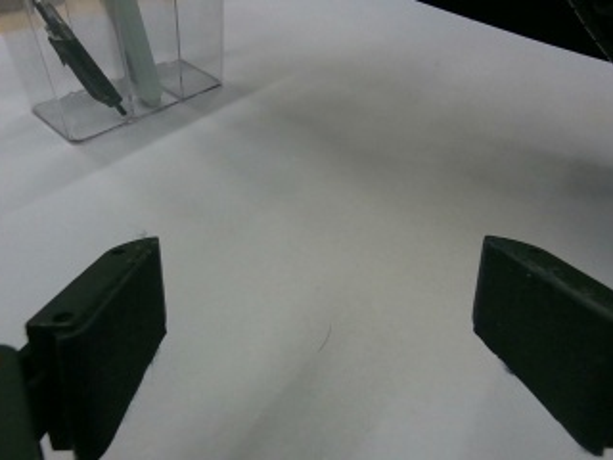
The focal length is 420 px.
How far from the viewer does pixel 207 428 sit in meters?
0.15

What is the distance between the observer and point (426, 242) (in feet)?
0.76

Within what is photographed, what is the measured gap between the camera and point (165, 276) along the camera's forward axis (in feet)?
0.63

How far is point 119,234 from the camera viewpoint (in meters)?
0.21

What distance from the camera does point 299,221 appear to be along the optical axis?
0.756 feet

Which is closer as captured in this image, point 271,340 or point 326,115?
point 271,340

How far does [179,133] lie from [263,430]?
196mm

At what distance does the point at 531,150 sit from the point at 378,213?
0.505 feet

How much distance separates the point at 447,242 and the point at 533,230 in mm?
59

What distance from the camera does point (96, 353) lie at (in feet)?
0.21

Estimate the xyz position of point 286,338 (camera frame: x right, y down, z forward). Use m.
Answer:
(-0.009, 0.047, 0.179)

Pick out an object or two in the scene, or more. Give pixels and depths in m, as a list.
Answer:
- pen [77, 58]: 0.222 m
- holder [75, 115]: 0.240 m

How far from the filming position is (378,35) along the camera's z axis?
0.44 metres

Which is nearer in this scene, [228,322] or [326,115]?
[228,322]

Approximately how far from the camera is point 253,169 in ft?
0.84

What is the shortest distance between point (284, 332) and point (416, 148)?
178mm

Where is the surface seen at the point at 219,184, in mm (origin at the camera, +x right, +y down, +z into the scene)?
(-52, -26, 243)

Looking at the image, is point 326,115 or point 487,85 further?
point 487,85
